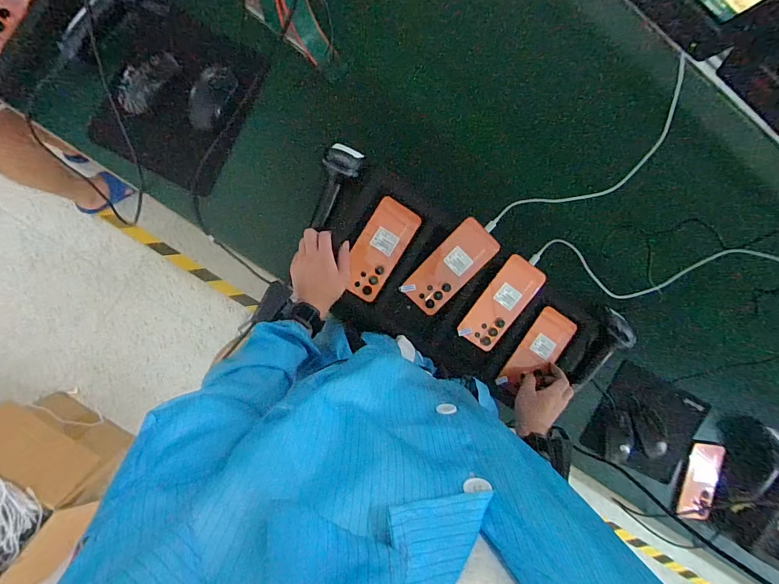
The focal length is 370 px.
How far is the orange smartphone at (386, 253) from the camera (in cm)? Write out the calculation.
Opposite edges: (404, 206), (351, 293)
Actual size across the view ≈ 17.2 cm
Size in the image = √((404 - 351)² + (293 - 206)²) = 102 px
Depth = focal length · actual size / size in the image = 370 · 17.2 / 102 = 62.4 cm
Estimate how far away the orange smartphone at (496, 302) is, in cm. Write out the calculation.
Opposite edges: (530, 263), (469, 342)
Actual size across the view ≈ 17.4 cm
Size in the image = √((530 - 469)² + (342 - 263)²) = 100 px
Depth = focal length · actual size / size in the image = 370 · 17.4 / 100 = 64.4 cm
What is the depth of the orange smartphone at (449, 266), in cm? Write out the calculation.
Opposite edges: (413, 302), (486, 230)
Actual size across the view ≈ 17.4 cm
Size in the image = √((486 - 413)² + (302 - 230)²) = 103 px
Depth = focal length · actual size / size in the image = 370 · 17.4 / 103 = 62.5 cm
